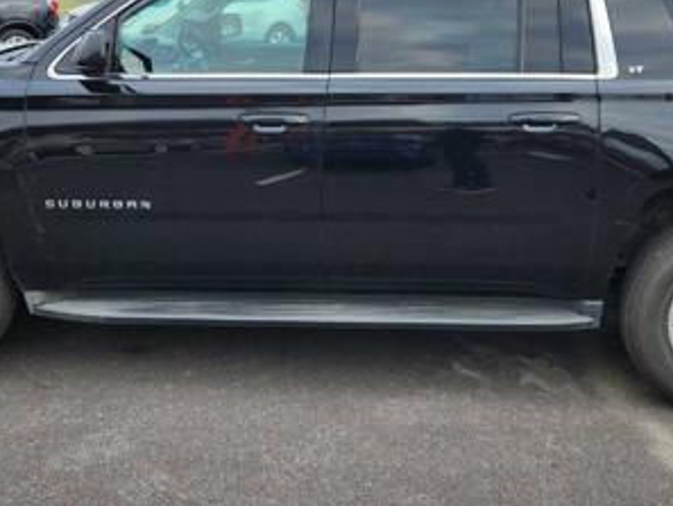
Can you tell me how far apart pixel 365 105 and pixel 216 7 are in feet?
2.57

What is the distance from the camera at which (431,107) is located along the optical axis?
3660mm

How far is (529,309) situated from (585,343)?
0.86 meters

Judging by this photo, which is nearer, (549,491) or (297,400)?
(549,491)

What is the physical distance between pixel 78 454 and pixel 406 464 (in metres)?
1.17

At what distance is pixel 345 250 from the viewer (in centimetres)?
385

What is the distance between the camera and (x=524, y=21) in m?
3.69

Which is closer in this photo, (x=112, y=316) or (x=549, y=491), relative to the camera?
(x=549, y=491)

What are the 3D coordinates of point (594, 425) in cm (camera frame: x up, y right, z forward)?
(-67, 101, 371)

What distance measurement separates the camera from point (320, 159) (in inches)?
147

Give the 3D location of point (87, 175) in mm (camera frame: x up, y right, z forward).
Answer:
(317, -1003, 3882)

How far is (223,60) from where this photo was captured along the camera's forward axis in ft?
12.7

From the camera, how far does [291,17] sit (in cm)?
383

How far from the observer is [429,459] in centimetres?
346

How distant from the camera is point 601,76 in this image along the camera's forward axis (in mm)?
3612

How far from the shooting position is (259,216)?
12.6ft

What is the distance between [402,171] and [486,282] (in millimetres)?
584

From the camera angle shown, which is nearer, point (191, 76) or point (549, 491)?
point (549, 491)

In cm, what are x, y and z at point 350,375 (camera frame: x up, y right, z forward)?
(-53, 6, 419)

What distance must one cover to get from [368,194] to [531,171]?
65 cm

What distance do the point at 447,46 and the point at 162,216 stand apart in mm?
1340
